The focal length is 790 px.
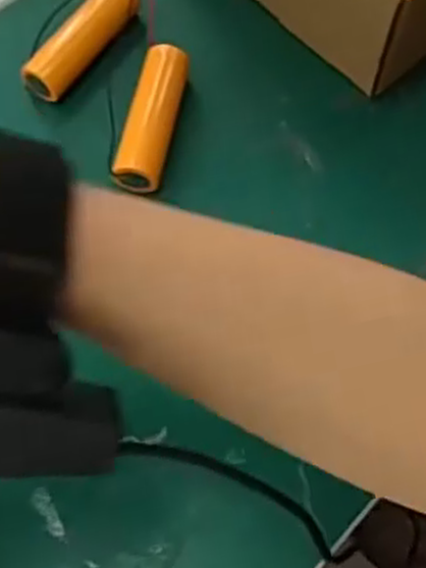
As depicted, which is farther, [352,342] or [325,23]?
[325,23]

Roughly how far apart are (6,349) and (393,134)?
248mm

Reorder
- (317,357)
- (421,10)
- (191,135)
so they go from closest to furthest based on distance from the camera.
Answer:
(317,357)
(421,10)
(191,135)

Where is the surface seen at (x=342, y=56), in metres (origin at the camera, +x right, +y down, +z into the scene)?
(0.065, -0.113, 0.384)

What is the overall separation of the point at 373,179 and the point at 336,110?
41 millimetres

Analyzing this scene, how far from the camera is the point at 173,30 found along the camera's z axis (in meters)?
0.406

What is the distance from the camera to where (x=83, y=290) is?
0.210 metres

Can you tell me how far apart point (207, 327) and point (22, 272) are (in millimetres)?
53

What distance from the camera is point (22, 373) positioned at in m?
0.200

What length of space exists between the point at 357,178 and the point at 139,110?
0.108m

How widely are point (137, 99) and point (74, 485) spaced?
174 mm

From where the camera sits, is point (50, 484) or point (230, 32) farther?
point (230, 32)

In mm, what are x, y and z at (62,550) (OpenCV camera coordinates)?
(-56, 100, 313)

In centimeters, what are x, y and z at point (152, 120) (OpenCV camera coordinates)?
(-2.8, -7.6, 36.4)

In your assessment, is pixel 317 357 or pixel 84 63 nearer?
pixel 317 357

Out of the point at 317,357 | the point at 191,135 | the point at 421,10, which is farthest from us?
the point at 191,135

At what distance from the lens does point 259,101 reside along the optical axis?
0.384 metres

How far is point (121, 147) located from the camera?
0.358 metres

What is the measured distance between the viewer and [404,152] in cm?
37.8

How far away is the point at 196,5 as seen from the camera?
0.412 m

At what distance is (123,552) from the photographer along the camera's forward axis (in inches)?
12.29

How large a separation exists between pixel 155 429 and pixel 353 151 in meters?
0.160

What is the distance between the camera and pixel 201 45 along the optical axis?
400 mm
